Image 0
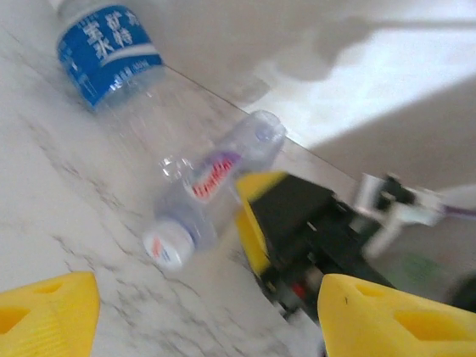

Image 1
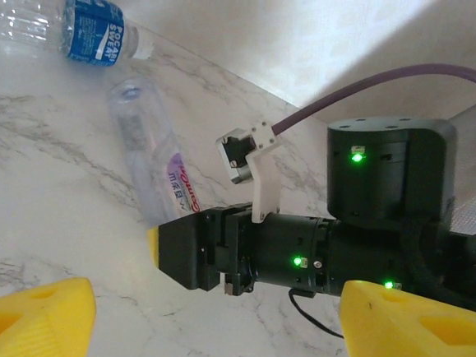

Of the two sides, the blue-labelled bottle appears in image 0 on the left.
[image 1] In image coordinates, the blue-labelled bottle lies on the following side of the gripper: left.
